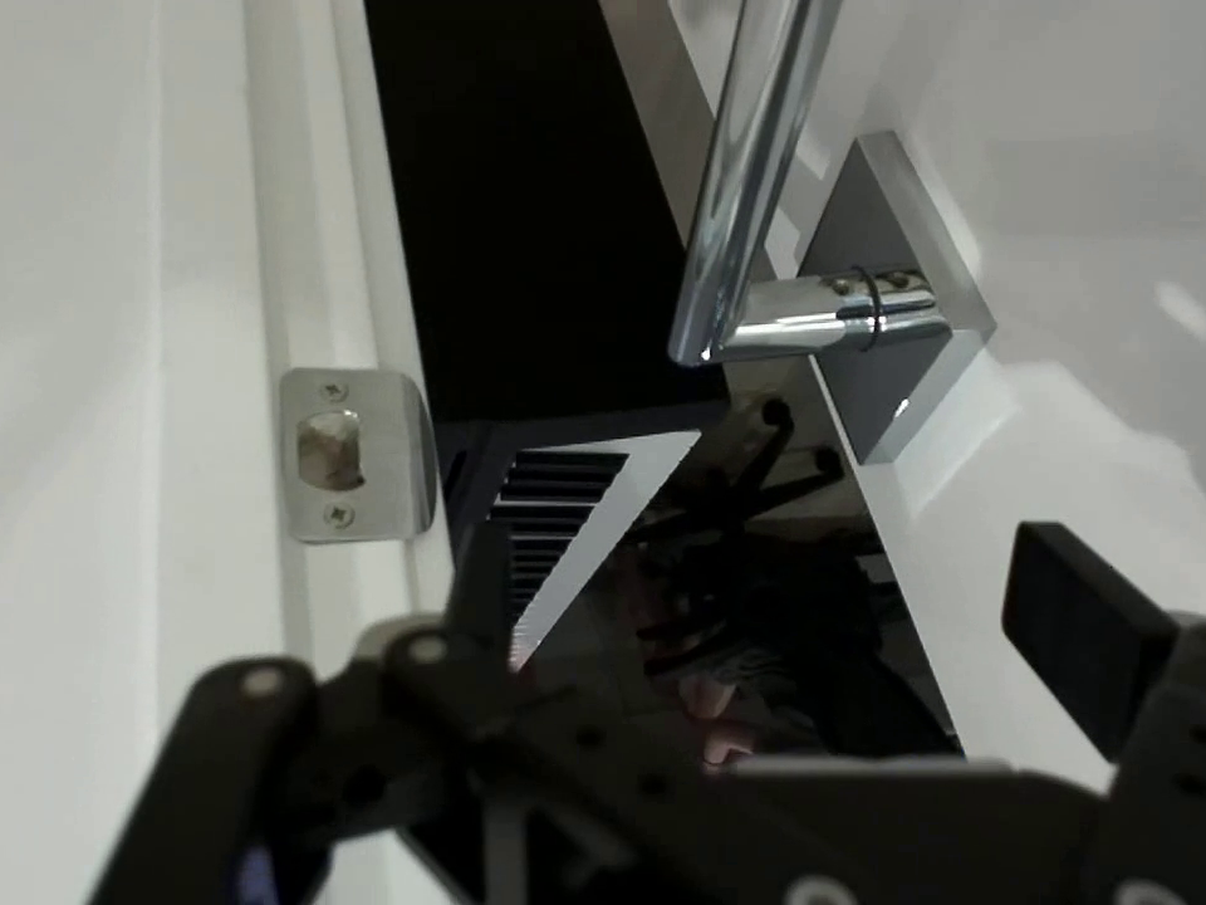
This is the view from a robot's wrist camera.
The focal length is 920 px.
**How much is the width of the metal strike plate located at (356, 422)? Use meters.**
0.040 meters, roughly.

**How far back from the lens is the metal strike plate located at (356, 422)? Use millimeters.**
246 millimeters, roughly.

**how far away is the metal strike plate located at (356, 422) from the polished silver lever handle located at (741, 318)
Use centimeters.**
Roughly 10.6 centimeters.

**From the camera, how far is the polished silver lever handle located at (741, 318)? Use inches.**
9.7 inches.

